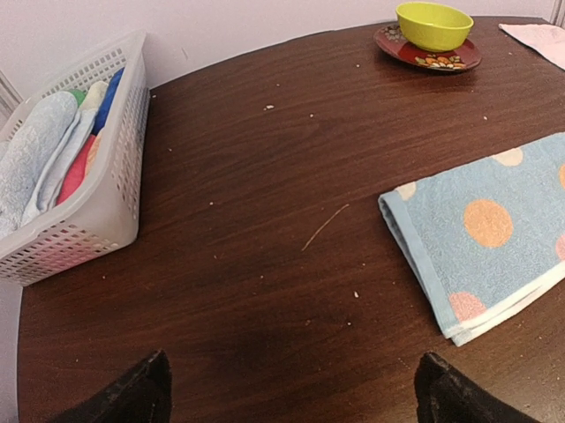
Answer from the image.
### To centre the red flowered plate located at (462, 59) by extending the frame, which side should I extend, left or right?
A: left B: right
B

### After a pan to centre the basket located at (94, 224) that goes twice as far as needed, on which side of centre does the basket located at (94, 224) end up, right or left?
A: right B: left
A

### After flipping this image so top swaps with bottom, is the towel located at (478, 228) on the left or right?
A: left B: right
B

